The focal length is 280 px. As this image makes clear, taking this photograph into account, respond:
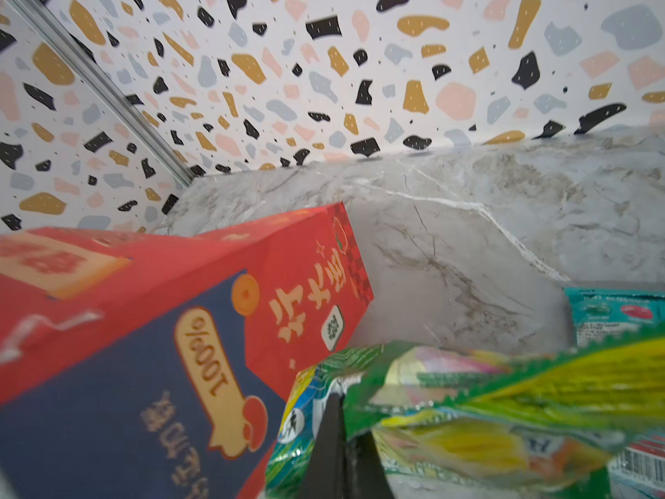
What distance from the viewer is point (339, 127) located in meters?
0.520

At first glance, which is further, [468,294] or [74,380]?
[468,294]

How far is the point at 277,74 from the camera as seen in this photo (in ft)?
1.583

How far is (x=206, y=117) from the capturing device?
0.615m

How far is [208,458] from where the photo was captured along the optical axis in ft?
0.369

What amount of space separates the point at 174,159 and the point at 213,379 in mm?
776

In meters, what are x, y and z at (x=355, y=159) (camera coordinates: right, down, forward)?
(0.048, -0.164, 0.548)

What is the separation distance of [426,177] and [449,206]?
70 mm

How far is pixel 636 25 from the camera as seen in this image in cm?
28.9

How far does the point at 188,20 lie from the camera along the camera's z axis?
0.463 m

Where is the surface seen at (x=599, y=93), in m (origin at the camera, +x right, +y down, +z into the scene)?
(0.344, -0.186, 0.342)

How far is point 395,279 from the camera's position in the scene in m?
0.349

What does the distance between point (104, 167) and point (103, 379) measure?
730 millimetres

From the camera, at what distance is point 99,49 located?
569 millimetres

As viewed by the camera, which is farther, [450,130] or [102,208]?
[102,208]

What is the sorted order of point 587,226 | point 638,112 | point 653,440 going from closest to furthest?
point 653,440 → point 587,226 → point 638,112

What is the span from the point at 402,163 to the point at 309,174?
0.616 ft
